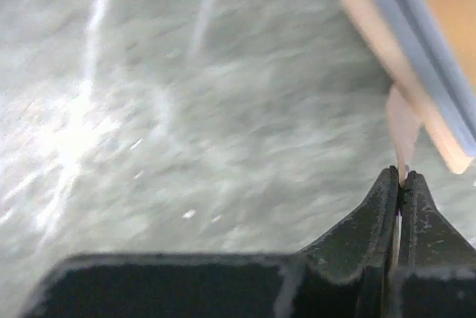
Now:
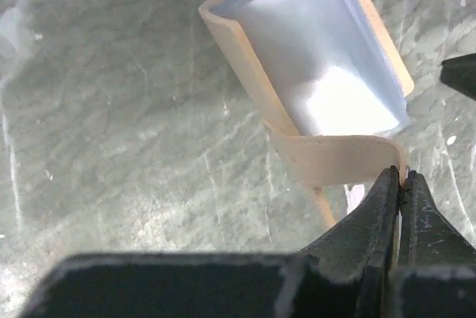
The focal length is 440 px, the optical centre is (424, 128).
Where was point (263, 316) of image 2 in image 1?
on the gripper
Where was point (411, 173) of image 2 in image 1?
on the gripper
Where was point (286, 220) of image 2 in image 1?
[426, 154]
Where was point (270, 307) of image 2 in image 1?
on the gripper
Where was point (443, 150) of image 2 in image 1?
out of view
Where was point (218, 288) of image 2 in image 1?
on the gripper
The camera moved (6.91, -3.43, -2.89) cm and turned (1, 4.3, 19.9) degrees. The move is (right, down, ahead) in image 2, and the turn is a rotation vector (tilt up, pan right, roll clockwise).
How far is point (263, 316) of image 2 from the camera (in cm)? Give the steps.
In image 1: it moves with the camera, so can't triangulate
Estimated depth ≈ 3.2 cm
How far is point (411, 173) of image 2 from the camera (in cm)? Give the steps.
In image 1: it moves with the camera, so can't triangulate
Estimated depth ≈ 14.0 cm
